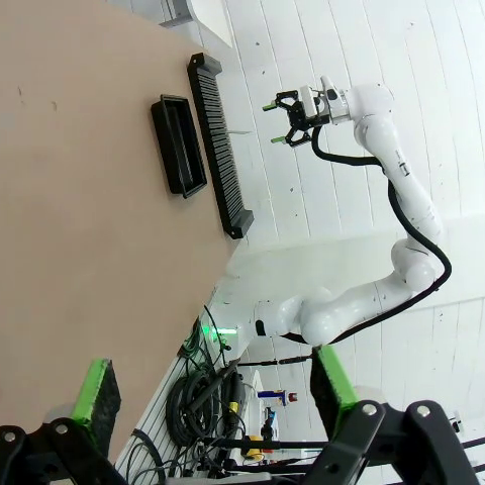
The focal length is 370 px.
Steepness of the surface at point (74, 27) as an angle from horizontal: 0°
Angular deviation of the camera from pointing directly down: 77°
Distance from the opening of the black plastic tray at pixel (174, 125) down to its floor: 2.1 cm
